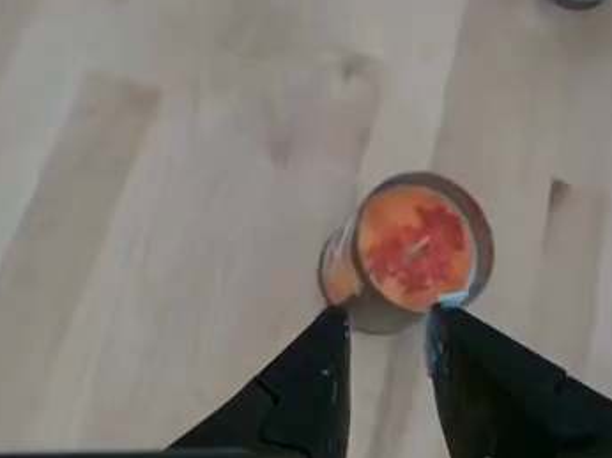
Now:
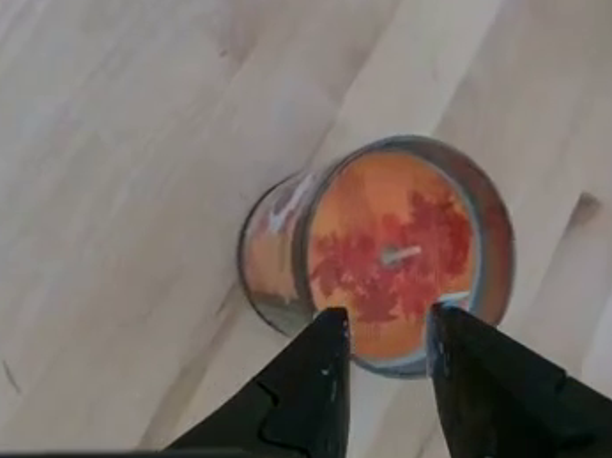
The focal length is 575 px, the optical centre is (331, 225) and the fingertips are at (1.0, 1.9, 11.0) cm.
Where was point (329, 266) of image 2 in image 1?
[377, 264]
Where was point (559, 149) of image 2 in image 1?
[525, 154]
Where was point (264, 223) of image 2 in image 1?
[331, 256]
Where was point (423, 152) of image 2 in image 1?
[415, 181]
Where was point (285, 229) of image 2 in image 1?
[344, 251]
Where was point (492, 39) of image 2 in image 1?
[450, 95]
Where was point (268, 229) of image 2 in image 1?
[334, 258]
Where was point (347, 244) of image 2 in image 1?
[384, 248]
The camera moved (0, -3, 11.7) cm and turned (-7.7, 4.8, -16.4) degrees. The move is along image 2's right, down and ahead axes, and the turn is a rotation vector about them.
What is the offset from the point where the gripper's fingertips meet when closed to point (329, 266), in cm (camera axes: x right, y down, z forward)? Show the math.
Same point in image 1: (377, 264)
Lens distortion: small
Without the rotation = (377, 264) rotated by (7.7, -4.8, 16.4) degrees = (327, 192)
Shift in y = 192 − 266 = -74 px
Pixels from centre = 192 − 225 = -33 px
Depth = (focal length × move down − pixels from centre × move ahead) ÷ shift = (575 × (-3) − (-33) × 11.7) ÷ (-74) = (-1725 − (-386.1)) ÷ (-74) = -1338.9 ÷ (-74) = 18.1 cm
Right of the camera = (x − centre x) × depth ÷ focal length = (329 − 331) × 18.1 ÷ 575 = -0.1 cm
Down from the camera = (y − centre y) × depth ÷ focal length = (266 − 225) × 18.1 ÷ 575 = 1.3 cm
Offset = (right, down, depth) − fingertips = (-0.1, 1.3, 18.1) − (1.0, 1.9, 11.0) = (-1.1, -0.6, 7.1) cm
If I closed now, would that point be between the fingertips? no
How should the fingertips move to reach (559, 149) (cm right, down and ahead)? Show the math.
Same point in image 1: (525, 154)
Lens distortion: small
Without the rotation = (525, 154) rotated by (7.7, -4.8, 16.4) degrees = (499, 129)
Shift in x = 499 − 559 = -60 px
Pixels from centre = 499 − 331 = 168 px
Depth = (focal length × move right − pixels from centre × move ahead) ÷ shift = (575 × 0 − 168 × 11.7) ÷ (-60) = (0 − 1965.6) ÷ (-60) = -1965.6 ÷ (-60) = 32.8 cm
Right of the camera = (x − centre x) × depth ÷ focal length = (559 − 331) × 32.8 ÷ 575 = 13.0 cm
Down from the camera = (y − centre y) × depth ÷ focal length = (149 − 225) × 32.8 ÷ 575 = -4.3 cm
Offset = (right, down, depth) − fingertips = (13.0, -4.3, 32.8) − (1.0, 1.9, 11.0) = (12.0, -6.2, 21.8) cm
If I closed now, would that point be between the fingertips? no
